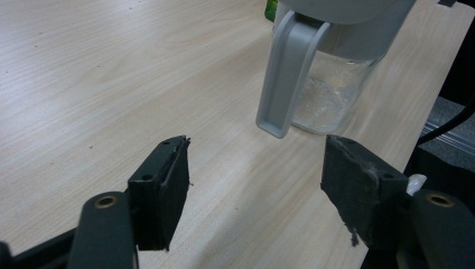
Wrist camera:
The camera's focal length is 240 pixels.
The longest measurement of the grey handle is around 6.8 centimeters.
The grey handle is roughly 2.2 centimeters across.
